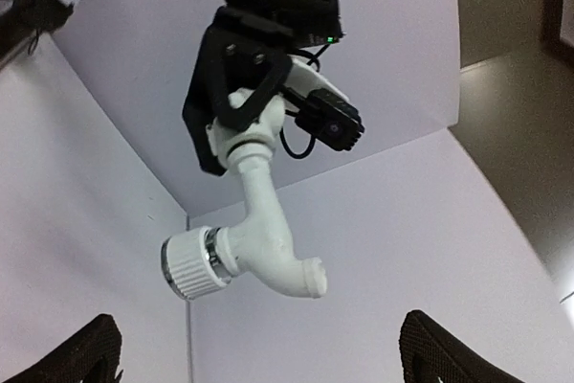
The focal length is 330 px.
If we only count the gripper's forward direction, how far is the round ribbed knob from the fingertips? Reply in plain English. 6.1 centimeters more.
In which direction and by how much should the end effector translate sideways to align with the round ribbed knob? Reply in plain English. It's 3.8 centimeters to the left.
